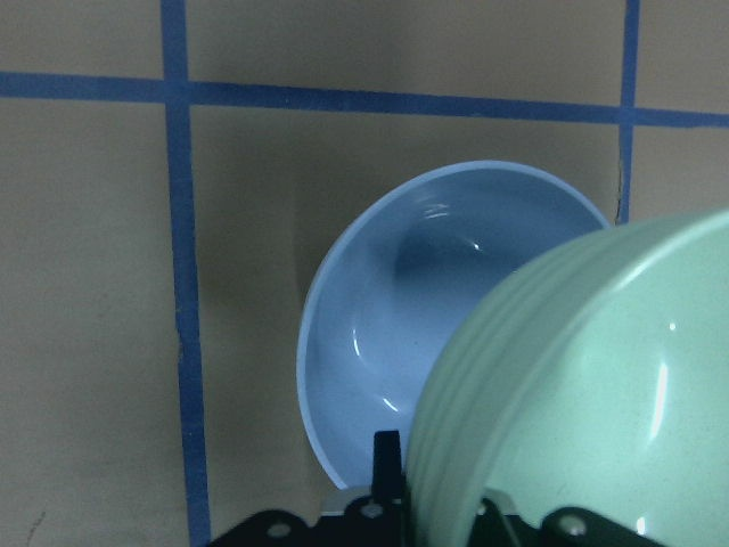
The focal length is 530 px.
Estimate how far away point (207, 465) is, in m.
0.252
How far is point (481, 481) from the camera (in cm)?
10.2
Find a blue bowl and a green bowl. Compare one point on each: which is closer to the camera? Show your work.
Blue bowl: at (422, 319), depth ~ 26.6 cm
Green bowl: at (592, 398), depth ~ 17.3 cm
Compare the depths: 17.3 < 26.6
Closer: green bowl
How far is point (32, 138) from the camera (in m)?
0.212
